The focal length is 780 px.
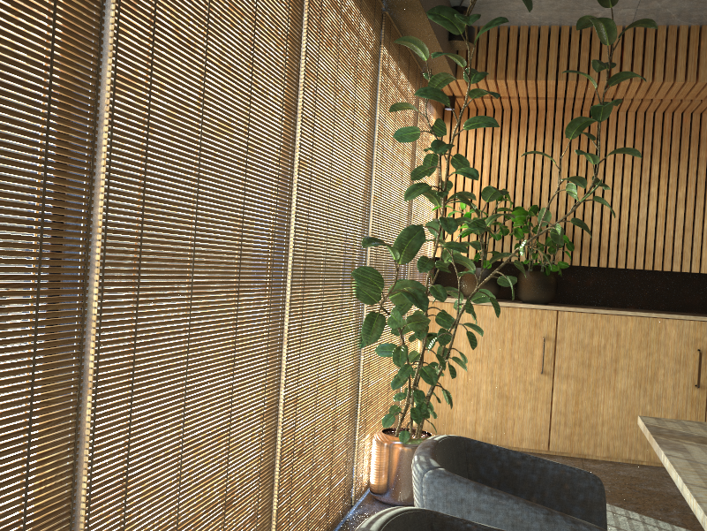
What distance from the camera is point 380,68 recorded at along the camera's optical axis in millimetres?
4798

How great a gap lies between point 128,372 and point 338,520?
8.84 feet

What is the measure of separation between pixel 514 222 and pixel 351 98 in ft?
11.6

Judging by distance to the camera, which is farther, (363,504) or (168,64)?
(363,504)

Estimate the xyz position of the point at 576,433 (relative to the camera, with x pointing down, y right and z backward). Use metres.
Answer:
(1.42, 1.89, -6.57)

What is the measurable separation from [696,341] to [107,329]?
5589 millimetres

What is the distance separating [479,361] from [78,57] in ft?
17.8

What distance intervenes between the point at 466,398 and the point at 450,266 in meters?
1.44

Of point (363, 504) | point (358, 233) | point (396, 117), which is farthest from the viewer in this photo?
point (396, 117)

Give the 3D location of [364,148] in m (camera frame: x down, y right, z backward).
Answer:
(-0.67, 0.06, -4.48)

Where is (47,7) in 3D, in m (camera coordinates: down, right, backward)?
(-0.54, -0.64, -1.67)

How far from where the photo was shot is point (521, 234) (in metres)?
6.96

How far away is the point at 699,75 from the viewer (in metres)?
5.89

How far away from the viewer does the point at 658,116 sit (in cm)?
702

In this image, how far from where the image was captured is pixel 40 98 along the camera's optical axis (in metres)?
1.67

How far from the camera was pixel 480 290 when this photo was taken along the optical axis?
5268 millimetres

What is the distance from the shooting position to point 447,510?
2.24 m

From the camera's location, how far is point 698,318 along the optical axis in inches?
250

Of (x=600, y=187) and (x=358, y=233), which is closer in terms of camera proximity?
(x=358, y=233)

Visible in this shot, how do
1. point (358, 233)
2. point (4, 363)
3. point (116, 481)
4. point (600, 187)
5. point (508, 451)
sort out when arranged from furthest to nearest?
point (600, 187)
point (358, 233)
point (508, 451)
point (116, 481)
point (4, 363)

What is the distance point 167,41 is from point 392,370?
3928mm

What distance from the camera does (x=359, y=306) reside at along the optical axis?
4619 mm
